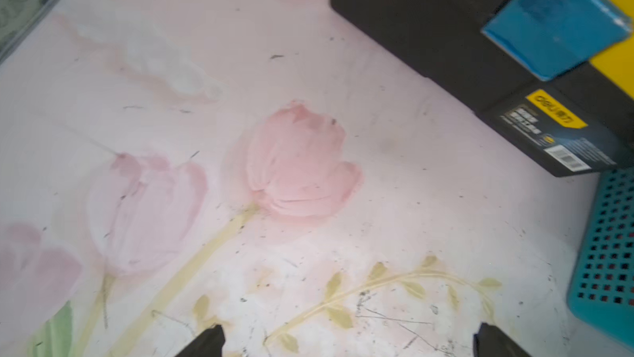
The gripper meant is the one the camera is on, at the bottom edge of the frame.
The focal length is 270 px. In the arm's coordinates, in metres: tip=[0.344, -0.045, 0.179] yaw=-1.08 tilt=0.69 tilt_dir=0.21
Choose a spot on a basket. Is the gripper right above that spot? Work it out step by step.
Basket: pixel (624, 294)
Spot straight below the gripper: (312, 283)
Gap right in the image ≈ 0.276 m
Gap up in the image ≈ -0.009 m
Image right, in the arm's axes = (cos(yaw), sin(yaw)) = (cos(-1.08), sin(-1.08)) = (0.471, -0.882)
Image up, in the arm's axes = (-sin(yaw), cos(yaw)) = (0.882, 0.471)
Move = gap right × image right + gap up × image up = 0.276 × (0.471, -0.882) + (-0.009) × (0.882, 0.471) = (0.122, -0.248) m
New position = tip + move = (0.344, -0.045) + (0.122, -0.248) = (0.466, -0.293) m
Distance to move = √(0.122² + (-0.248)²) = 0.276 m
Lined up (within 0.02 m)? 0.276 ≥ 0.02, so no
